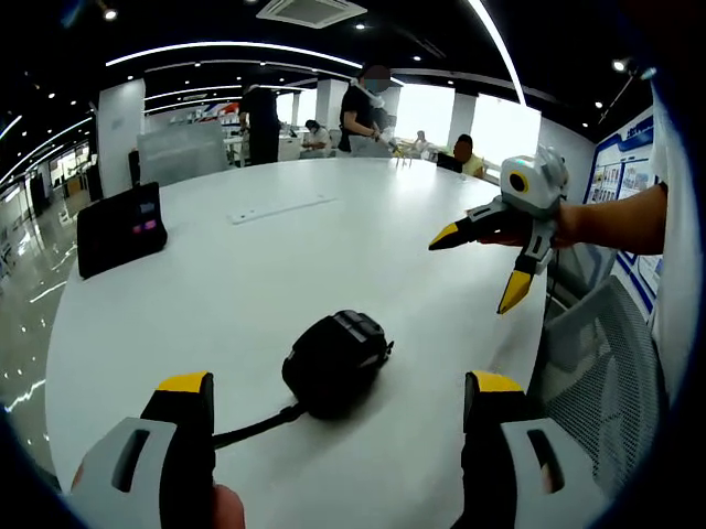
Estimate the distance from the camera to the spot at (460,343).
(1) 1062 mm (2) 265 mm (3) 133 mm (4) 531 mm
2
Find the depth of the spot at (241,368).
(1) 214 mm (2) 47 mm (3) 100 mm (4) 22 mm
1
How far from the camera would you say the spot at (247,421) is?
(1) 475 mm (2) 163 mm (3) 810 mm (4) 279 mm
2
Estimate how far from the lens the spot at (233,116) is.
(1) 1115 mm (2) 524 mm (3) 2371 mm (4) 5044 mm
4
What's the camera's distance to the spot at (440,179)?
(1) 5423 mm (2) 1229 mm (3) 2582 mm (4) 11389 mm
2
